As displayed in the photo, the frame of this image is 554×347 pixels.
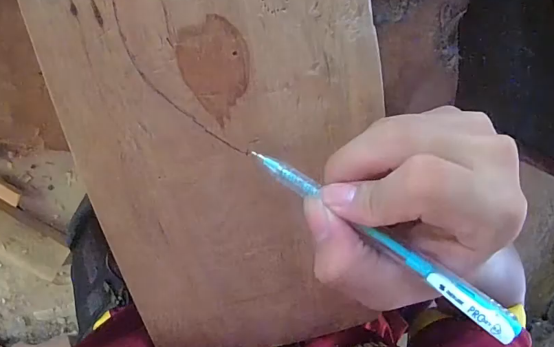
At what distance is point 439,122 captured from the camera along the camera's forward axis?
0.154 meters

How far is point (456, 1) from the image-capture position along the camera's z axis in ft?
0.605

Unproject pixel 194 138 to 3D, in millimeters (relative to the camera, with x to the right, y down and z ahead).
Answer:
(-34, -14, 174)

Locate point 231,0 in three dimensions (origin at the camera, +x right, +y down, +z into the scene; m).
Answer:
(-0.015, -0.065, 0.151)

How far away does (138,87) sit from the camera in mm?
158

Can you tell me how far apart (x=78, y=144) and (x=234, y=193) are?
2.83 inches

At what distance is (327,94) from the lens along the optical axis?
17.8 cm

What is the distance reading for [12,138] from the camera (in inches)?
6.51

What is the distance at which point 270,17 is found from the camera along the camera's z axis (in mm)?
157

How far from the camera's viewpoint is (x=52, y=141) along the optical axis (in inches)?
6.75

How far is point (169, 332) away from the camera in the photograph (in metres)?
0.226

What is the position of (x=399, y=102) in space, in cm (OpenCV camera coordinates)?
(6.1, -3.2, 20.1)

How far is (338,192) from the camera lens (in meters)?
0.161

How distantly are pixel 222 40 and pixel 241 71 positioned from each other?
0.015 meters
